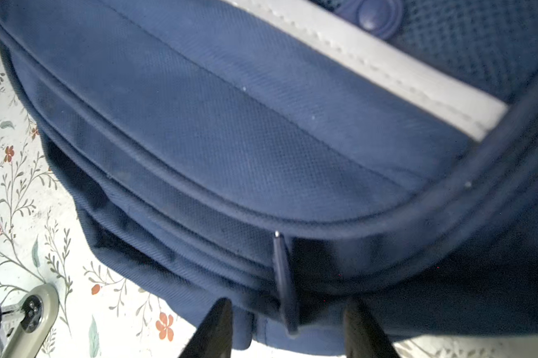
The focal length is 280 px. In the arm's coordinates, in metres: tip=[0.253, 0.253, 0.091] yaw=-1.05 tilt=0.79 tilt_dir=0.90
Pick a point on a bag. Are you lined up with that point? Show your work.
Bag: at (385, 110)
Where the gripper would land if it went straight down: (288, 314)
Offset right in the image: about 0.037 m
Offset up in the image: about 0.050 m
Image right, in the arm's axes = (cos(yaw), sin(yaw)) = (cos(-1.05), sin(-1.05)) = (0.498, -0.867)
Image up, in the arm's axes = (-sin(yaw), cos(yaw)) = (0.867, 0.498)
Move = offset right * image right + offset up * image up = 0.037 * (0.498, -0.867) + 0.050 * (0.867, 0.498) = (0.062, -0.007) m
New position = tip + move = (0.253, 0.253) + (0.062, -0.007) = (0.315, 0.246) m
Distance to move = sqrt(0.062^2 + (-0.007)^2) = 0.062 m
Lined up (within 0.02 m)? 0.062 >= 0.02, so no
